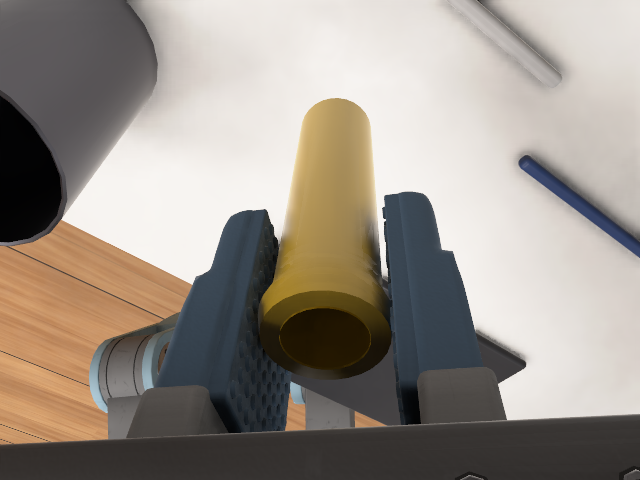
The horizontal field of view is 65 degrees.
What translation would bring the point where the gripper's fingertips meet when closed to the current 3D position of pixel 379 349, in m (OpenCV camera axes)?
(0.007, 0.017, -0.031)

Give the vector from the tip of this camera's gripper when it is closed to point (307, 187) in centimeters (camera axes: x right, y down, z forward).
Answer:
(-0.7, -1.8, -0.7)

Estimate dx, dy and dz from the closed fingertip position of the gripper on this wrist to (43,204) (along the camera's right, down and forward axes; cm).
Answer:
(-12.6, -2.1, 9.0)

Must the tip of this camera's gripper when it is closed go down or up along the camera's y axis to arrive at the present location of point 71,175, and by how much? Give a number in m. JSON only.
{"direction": "up", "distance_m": 0.029}

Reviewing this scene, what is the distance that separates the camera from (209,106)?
278 mm

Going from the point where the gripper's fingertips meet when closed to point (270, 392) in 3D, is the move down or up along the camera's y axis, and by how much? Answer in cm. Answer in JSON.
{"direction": "down", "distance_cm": 2.7}

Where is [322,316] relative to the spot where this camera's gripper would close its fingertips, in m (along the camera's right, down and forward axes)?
(-0.004, 0.013, -0.013)

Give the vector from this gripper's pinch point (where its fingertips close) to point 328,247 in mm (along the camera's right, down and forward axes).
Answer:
(-3, -3, -29)

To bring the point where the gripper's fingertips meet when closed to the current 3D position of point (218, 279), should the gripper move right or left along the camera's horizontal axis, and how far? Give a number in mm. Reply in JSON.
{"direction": "left", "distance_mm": 25}

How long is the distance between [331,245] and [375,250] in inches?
0.51

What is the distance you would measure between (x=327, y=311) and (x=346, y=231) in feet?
0.073

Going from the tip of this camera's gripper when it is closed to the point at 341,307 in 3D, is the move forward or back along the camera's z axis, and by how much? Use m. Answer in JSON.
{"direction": "back", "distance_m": 0.038}

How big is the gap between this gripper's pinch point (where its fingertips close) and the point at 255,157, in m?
0.179

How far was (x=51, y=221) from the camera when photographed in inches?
7.90

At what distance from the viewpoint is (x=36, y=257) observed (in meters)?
1.410

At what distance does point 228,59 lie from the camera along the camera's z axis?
26.0 cm

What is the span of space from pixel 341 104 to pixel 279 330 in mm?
89

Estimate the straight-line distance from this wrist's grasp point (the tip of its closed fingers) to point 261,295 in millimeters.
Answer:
31

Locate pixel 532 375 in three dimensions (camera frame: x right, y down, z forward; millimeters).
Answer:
(173, 110, 409)

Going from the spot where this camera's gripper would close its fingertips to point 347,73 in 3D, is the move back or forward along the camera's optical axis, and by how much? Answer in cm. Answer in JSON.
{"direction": "forward", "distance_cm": 12.9}
